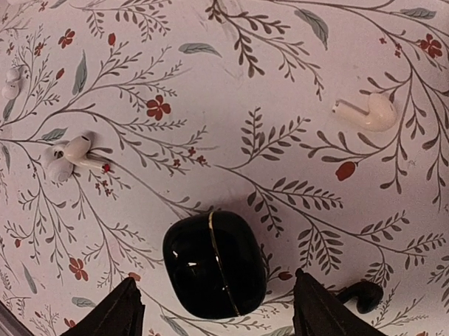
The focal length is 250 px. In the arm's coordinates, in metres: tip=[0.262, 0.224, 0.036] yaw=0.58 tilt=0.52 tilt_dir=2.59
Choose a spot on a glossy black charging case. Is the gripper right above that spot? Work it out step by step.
Glossy black charging case: at (211, 250)
Going straight down, the gripper lands at: (218, 286)
Offset right in the image ≈ -0.003 m
Offset up in the image ≈ 0.016 m
Image right, in the arm's axes = (cos(yaw), sin(yaw)) = (cos(0.58), sin(0.58)) = (0.836, 0.548)
Image up, in the arm's axes = (-sin(yaw), cos(yaw)) = (-0.548, 0.836)
Move = offset right × image right + offset up × image up = -0.003 × (0.836, 0.548) + 0.016 × (-0.548, 0.836) = (-0.011, 0.012) m
Target = tip + move = (0.262, 0.224) + (-0.011, 0.012) = (0.251, 0.236) m
Distance to move = √((-0.011)² + 0.012²) = 0.016 m
Lined up (within 0.02 m)? 0.016 < 0.02, so yes
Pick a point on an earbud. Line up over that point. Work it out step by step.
Earbud: at (380, 117)
Going straight down, the gripper lands at: (218, 286)
Offset right in the image ≈ 0.073 m
Offset up in the image ≈ 0.070 m
Image right, in the arm's axes = (cos(yaw), sin(yaw)) = (cos(0.58), sin(0.58)) = (0.836, 0.548)
Image up, in the arm's axes = (-sin(yaw), cos(yaw)) = (-0.548, 0.836)
Move = offset right × image right + offset up × image up = 0.073 × (0.836, 0.548) + 0.070 × (-0.548, 0.836) = (0.023, 0.099) m
Target = tip + move = (0.262, 0.224) + (0.023, 0.099) = (0.285, 0.323) m
Distance to move = √(0.023² + 0.099²) = 0.102 m
Lined up before the move (within 0.02 m)? 0.102 ≥ 0.02, so no
